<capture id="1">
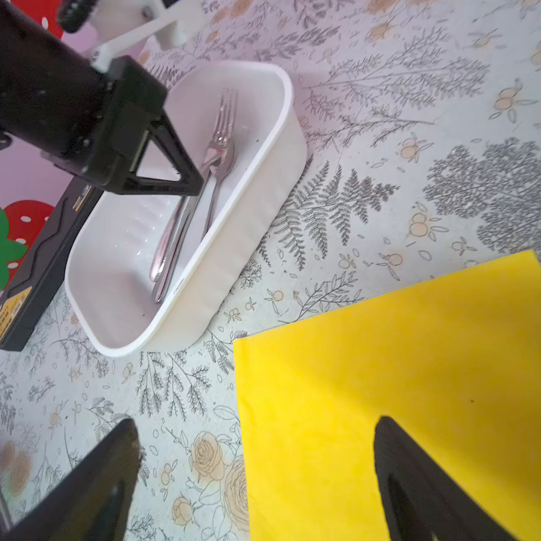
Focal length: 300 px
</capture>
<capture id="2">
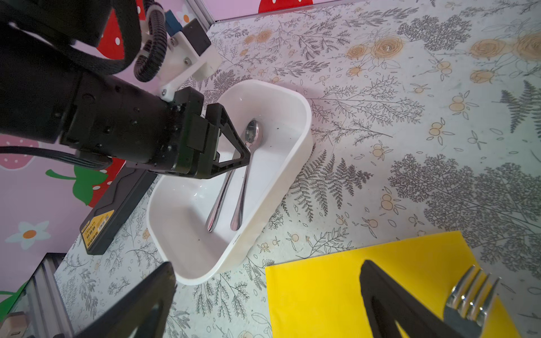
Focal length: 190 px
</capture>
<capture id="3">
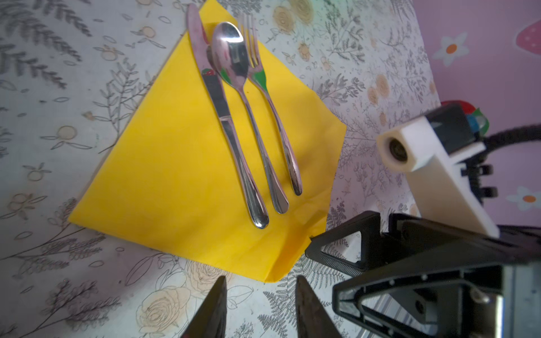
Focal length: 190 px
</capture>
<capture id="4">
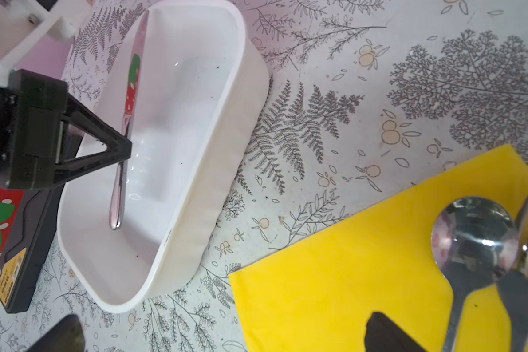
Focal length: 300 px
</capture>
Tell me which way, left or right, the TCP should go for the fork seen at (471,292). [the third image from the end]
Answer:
I'm going with right.
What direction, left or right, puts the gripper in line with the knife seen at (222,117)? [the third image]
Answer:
It's left for the knife seen at (222,117).
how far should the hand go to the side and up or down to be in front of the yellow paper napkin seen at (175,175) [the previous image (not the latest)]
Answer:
Go 64 millimeters left and 25 millimeters up.
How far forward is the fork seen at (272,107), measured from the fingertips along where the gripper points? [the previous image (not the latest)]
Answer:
I'd say 132 millimeters.
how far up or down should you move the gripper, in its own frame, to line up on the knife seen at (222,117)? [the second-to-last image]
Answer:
Nudge it 58 millimeters up.
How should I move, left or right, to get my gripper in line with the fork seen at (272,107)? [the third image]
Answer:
Right for the fork seen at (272,107).
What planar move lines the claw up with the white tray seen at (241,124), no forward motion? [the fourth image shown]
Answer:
You'd go 16 millimeters right and 5 millimeters up.
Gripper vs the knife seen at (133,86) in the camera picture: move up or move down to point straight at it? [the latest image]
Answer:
Up, as the camera sees it.
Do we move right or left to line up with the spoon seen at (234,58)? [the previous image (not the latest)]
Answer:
Left, judging by the image.
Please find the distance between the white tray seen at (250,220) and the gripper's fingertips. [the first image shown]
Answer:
160 millimeters from the fingertips.
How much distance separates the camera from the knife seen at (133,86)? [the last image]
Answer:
Somewhere near 293 millimeters.
